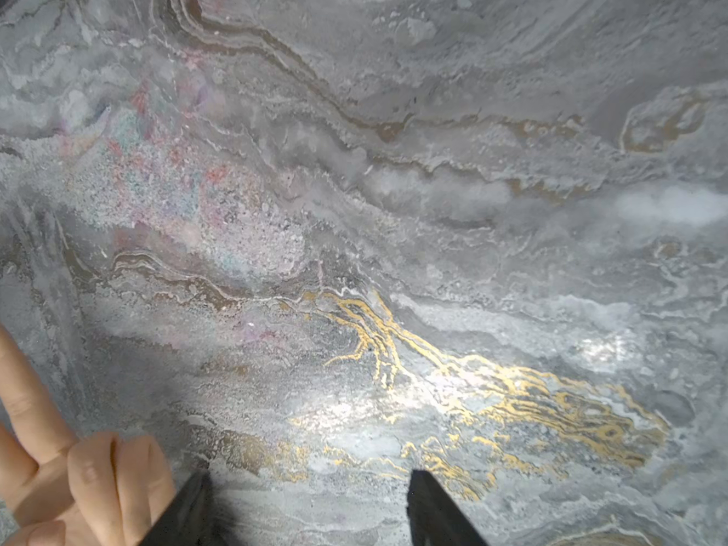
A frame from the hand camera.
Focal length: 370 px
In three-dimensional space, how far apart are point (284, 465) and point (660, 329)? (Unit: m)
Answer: ~0.18 meters.
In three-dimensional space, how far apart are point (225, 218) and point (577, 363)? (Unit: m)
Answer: ~0.17 meters.
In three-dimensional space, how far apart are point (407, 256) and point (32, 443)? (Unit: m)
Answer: ~0.22 meters.
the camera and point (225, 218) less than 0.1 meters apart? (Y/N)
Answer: N.
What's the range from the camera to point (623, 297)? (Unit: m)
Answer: ~0.15 meters.
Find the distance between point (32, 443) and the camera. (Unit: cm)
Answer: ~17 centimeters.
